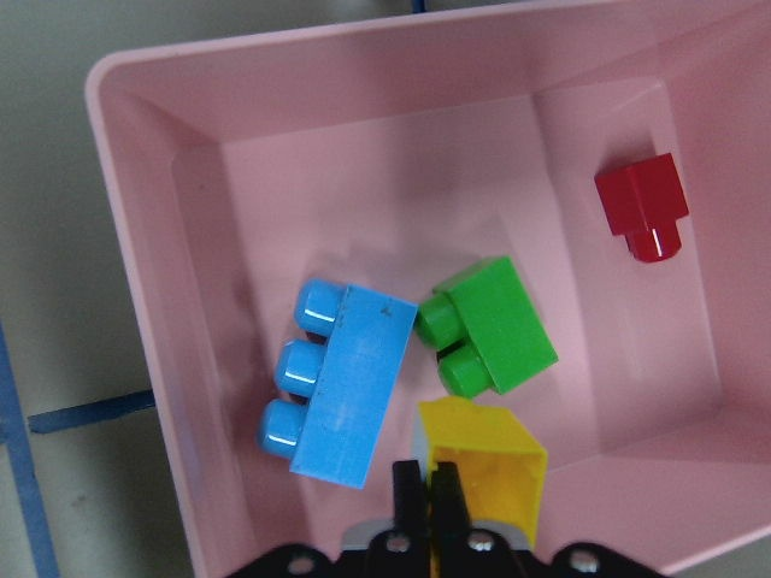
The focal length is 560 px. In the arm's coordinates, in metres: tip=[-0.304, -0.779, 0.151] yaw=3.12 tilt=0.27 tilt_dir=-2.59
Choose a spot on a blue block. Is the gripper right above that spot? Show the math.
Blue block: at (346, 376)
Going straight down, the gripper lands at: (362, 416)
Gap right in the image ~ -0.008 m
Gap up in the image ~ 0.021 m
Image right, in the arm's axes = (cos(yaw), sin(yaw)) = (cos(3.12), sin(3.12)) = (-1.000, 0.022)
Image up, in the arm's axes = (-sin(yaw), cos(yaw)) = (-0.022, -1.000)
Move = gap right * image right + gap up * image up = -0.008 * (-1.000, 0.022) + 0.021 * (-0.022, -1.000) = (0.008, -0.021) m
Target = tip + move = (-0.304, -0.779) + (0.008, -0.021) = (-0.296, -0.800) m
Length of the move = sqrt(0.008**2 + (-0.021)**2) = 0.022 m
Lined up (within 0.02 m)? 0.022 >= 0.02, so no
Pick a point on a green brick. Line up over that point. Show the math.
Green brick: at (480, 322)
Going straight down, the gripper lands at: (362, 416)
Gap right in the image ~ 0.061 m
Gap up in the image ~ 0.045 m
Image right, in the arm's axes = (cos(yaw), sin(yaw)) = (cos(3.12), sin(3.12)) = (-1.000, 0.022)
Image up, in the arm's axes = (-sin(yaw), cos(yaw)) = (-0.022, -1.000)
Move = gap right * image right + gap up * image up = 0.061 * (-1.000, 0.022) + 0.045 * (-0.022, -1.000) = (-0.062, -0.044) m
Target = tip + move = (-0.304, -0.779) + (-0.062, -0.044) = (-0.366, -0.823) m
Length of the move = sqrt((-0.062)**2 + (-0.044)**2) = 0.076 m
Lined up to begin with (within 0.02 m)? 0.076 >= 0.02, so no
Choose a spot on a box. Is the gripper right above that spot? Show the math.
Box: at (378, 155)
Going straight down, the gripper lands at: (362, 416)
Gap right in the image ~ 0.016 m
Gap up in the image ~ 0.138 m
Image right, in the arm's axes = (cos(yaw), sin(yaw)) = (cos(3.12), sin(3.12)) = (-1.000, 0.022)
Image up, in the arm's axes = (-sin(yaw), cos(yaw)) = (-0.022, -1.000)
Move = gap right * image right + gap up * image up = 0.016 * (-1.000, 0.022) + 0.138 * (-0.022, -1.000) = (-0.019, -0.138) m
Target = tip + move = (-0.304, -0.779) + (-0.019, -0.138) = (-0.323, -0.917) m
Length of the move = sqrt((-0.019)**2 + (-0.138)**2) = 0.139 m
Lined up (within 0.02 m)? 0.139 >= 0.02, so no
